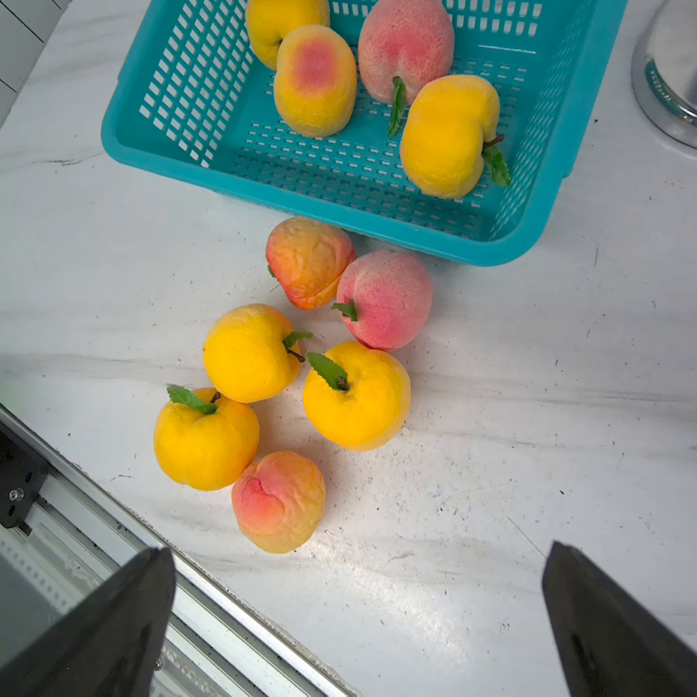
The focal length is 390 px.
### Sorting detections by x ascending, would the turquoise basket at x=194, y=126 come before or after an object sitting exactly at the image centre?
Before

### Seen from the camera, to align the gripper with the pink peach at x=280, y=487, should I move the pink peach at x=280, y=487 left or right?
Right

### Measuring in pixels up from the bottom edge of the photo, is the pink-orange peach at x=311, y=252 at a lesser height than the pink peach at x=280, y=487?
No

